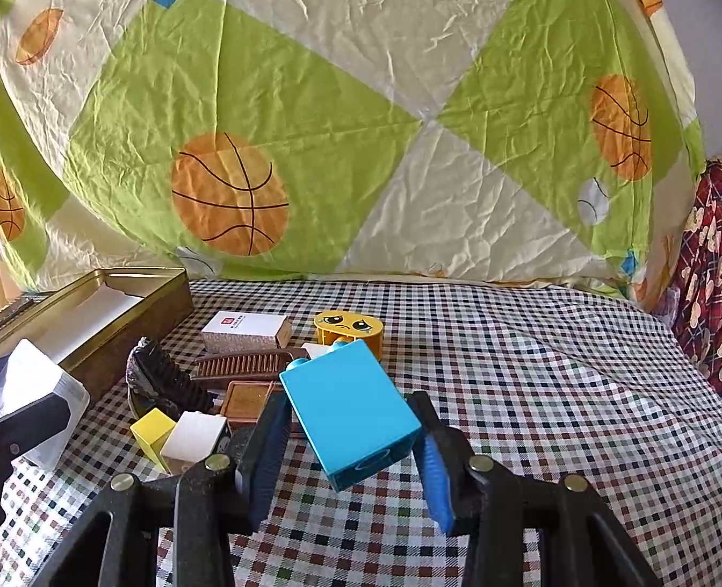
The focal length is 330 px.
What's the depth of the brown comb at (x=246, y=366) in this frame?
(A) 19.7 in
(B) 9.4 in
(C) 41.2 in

B

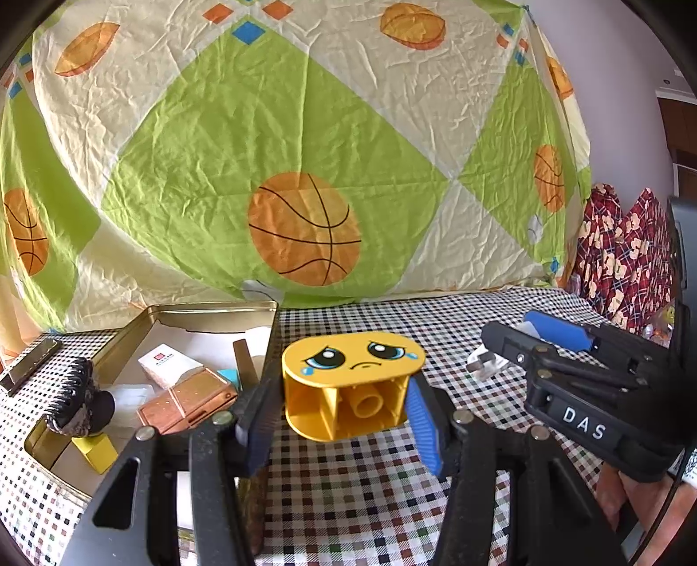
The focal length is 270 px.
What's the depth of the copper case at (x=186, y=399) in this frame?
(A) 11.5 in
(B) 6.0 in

B

